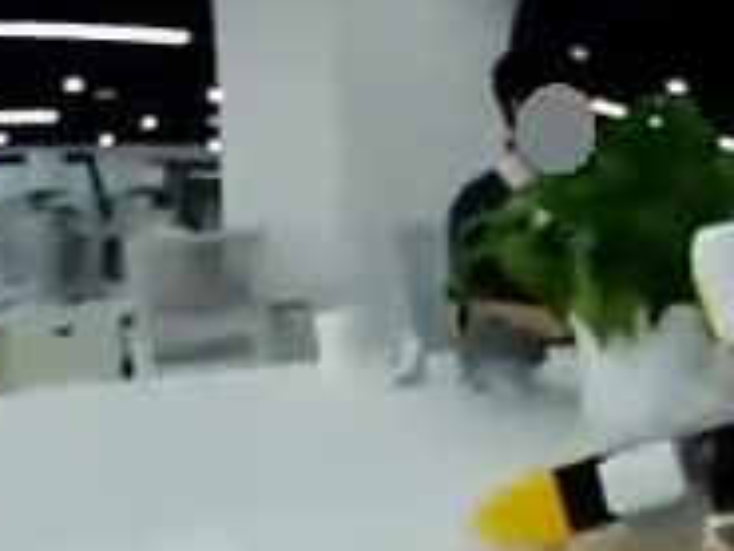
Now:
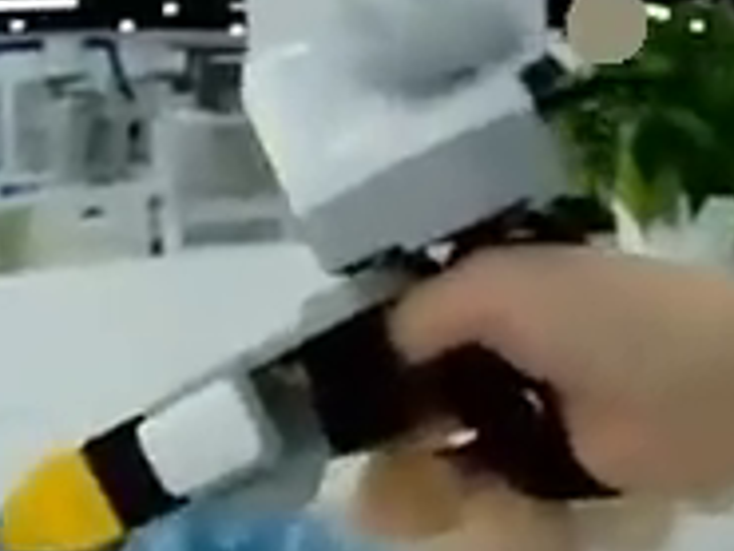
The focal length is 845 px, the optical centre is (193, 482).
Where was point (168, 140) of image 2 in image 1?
[143, 258]
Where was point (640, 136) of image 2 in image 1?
[598, 247]
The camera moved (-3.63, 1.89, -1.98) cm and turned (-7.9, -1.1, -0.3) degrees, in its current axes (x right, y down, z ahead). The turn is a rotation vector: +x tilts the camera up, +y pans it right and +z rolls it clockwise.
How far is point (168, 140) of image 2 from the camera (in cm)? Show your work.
In image 1: (143, 258)
Lens distortion: too large to triangulate
Depth ≈ 300.4 cm
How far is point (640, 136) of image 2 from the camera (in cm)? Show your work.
In image 1: (598, 247)
Lens distortion: too large to triangulate
Depth ≈ 68.2 cm
